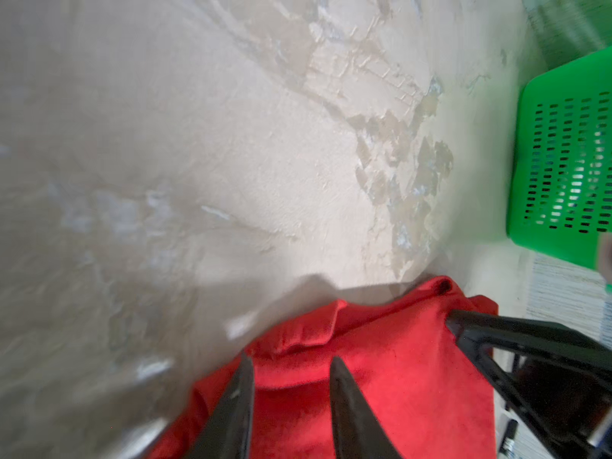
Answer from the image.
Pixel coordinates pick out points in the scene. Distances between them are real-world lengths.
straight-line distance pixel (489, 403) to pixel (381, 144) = 0.213 m.
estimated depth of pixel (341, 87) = 0.121 m.
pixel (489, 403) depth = 0.215 m.
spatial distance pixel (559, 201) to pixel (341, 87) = 0.320 m.
